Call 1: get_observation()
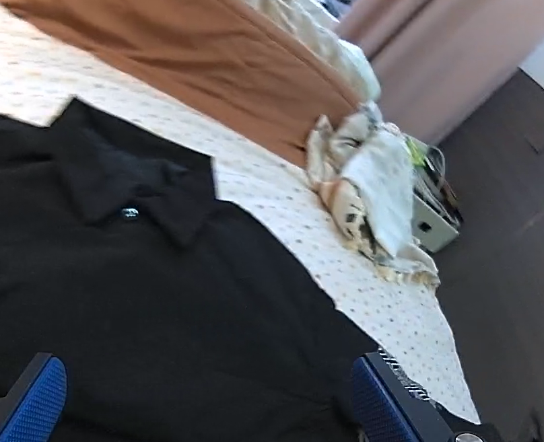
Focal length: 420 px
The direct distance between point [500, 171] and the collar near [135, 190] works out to 1664 mm.
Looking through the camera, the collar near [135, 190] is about 378 mm away.
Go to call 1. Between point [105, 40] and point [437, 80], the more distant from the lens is point [437, 80].
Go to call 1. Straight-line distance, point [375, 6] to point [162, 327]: 1403 mm.
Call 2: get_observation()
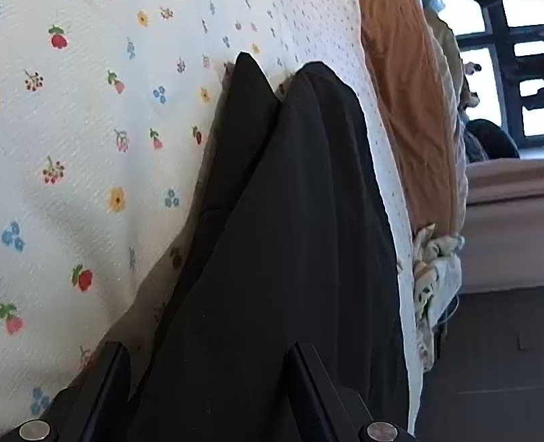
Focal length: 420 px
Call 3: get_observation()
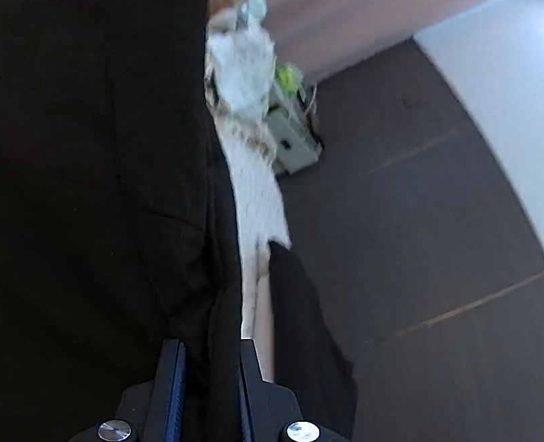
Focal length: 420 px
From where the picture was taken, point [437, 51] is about 1860 mm away.
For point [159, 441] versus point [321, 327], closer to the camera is point [159, 441].
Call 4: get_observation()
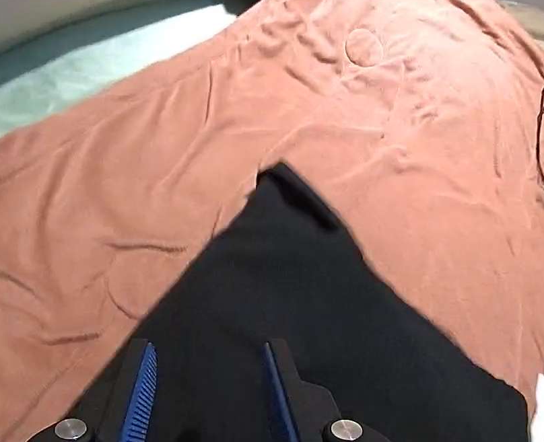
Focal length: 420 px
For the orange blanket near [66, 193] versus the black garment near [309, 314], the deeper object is the orange blanket.
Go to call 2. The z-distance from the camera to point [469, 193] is 1767 mm.
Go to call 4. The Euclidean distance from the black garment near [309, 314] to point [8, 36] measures 333 mm.
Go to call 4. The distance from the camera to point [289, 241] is 247 mm.
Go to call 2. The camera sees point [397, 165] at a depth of 946 mm.
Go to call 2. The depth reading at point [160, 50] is 146 mm.
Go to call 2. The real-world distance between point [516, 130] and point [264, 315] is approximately 2916 mm.
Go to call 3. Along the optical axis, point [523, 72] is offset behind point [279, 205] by 672 mm.
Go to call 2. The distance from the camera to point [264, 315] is 133 mm.
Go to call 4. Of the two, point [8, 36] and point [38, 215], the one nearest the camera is point [38, 215].
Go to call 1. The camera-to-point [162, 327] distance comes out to 308 mm.
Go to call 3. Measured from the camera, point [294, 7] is 1652 mm away.
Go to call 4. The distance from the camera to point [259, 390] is 187 mm.
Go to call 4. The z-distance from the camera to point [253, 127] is 384 mm.
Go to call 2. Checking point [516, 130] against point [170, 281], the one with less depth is point [170, 281].
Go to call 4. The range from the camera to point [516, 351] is 363 mm.
